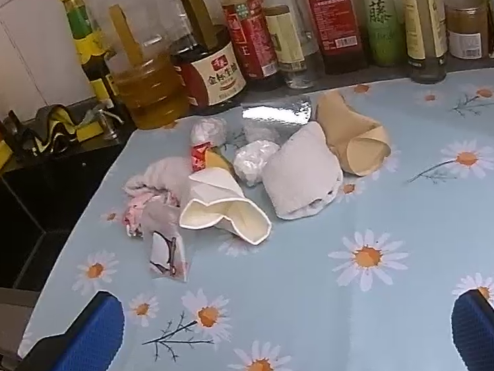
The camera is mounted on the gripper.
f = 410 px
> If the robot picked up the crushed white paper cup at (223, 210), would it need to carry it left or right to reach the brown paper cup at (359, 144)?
right
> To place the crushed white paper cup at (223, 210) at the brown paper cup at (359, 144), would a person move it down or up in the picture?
up
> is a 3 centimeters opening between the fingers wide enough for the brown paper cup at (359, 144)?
nope
